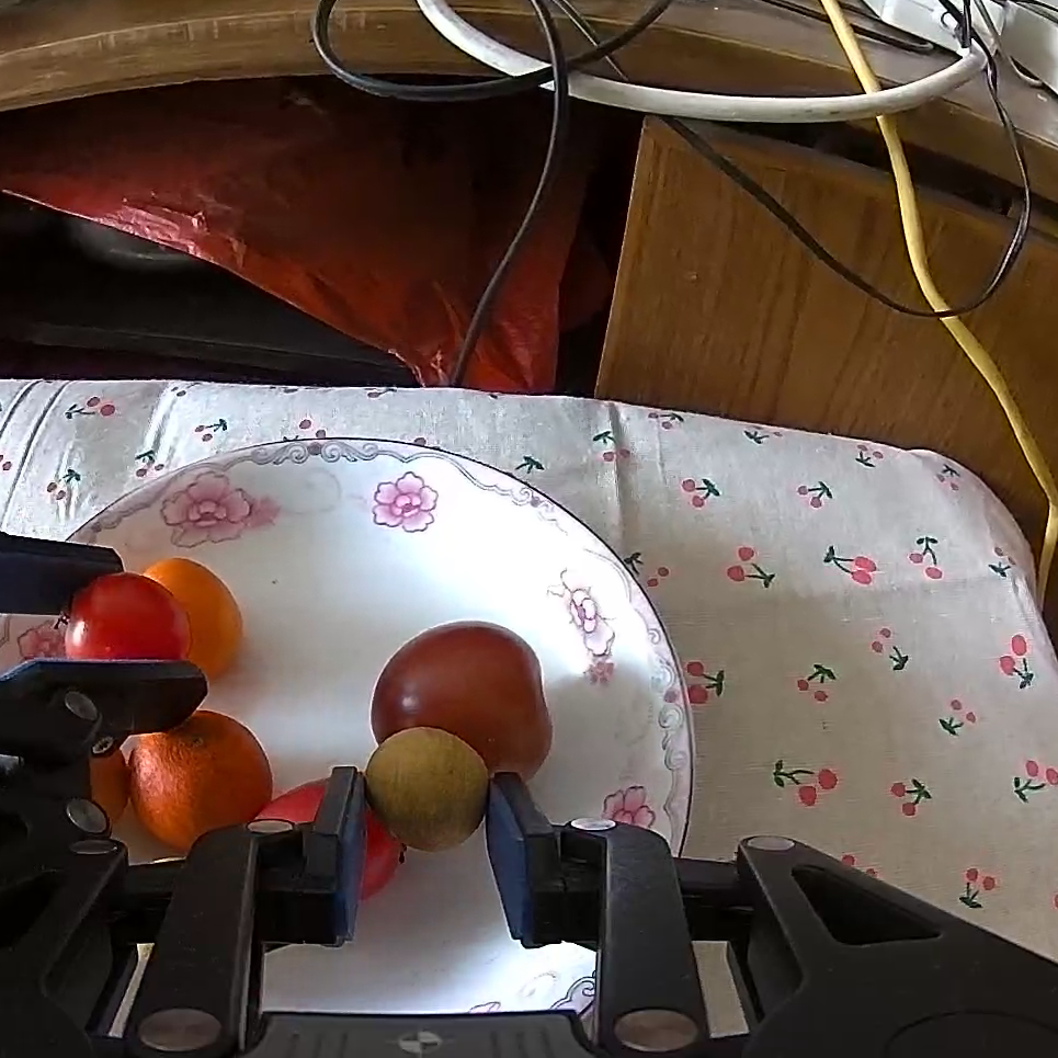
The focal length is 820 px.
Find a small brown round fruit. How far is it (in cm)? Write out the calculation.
Pixel: (425, 786)
Edge pixels: (414, 849), (434, 729)
Span in the image = sqrt((434 - 414)^2 + (849 - 729)^2) = 122 px
Physical span ≈ 2.2 cm
Distance from the camera = focal length * physical span / span in the image = 820 * 2.2 / 122 = 14.8 cm
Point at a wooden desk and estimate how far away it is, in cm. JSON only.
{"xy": [223, 30], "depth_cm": 19.4}
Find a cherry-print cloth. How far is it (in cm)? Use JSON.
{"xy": [837, 589], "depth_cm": 22.5}
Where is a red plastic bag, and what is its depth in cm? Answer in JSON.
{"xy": [256, 205], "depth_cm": 30.0}
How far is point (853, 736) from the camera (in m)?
0.20
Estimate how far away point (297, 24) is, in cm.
19.1
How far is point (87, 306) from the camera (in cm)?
36.6
